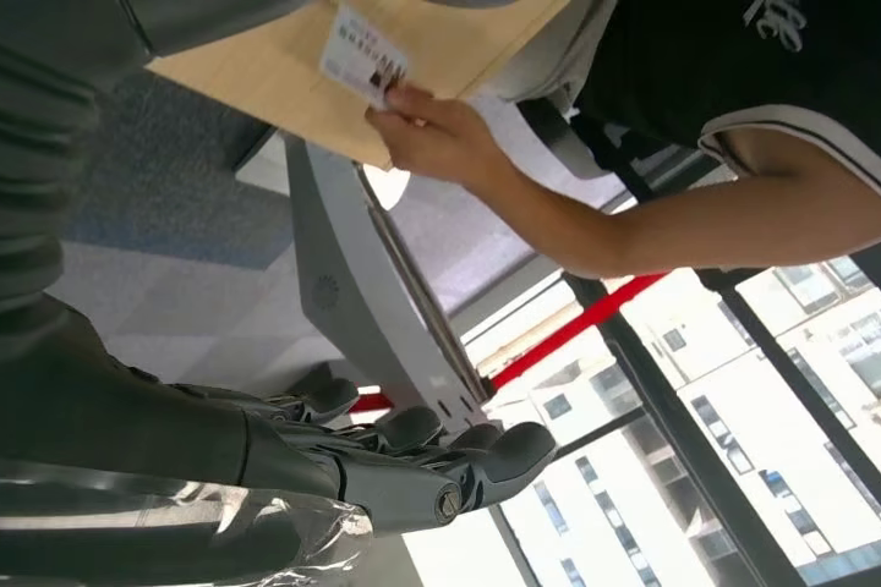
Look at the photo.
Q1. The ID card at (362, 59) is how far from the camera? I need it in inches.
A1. 18.4 in

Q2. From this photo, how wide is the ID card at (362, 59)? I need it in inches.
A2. 2.2 in

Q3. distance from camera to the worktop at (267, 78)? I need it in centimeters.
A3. 44.1 cm

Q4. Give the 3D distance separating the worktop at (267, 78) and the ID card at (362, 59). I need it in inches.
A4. 3.4 in

